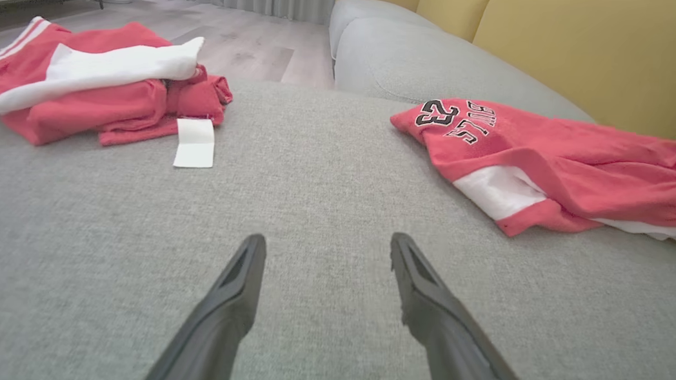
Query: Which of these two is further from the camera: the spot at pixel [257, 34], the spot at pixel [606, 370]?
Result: the spot at pixel [257, 34]
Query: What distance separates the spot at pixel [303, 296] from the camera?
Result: ~15.4 cm
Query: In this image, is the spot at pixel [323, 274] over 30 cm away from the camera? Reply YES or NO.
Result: NO
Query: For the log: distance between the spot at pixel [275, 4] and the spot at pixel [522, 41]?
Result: ~283.9 cm
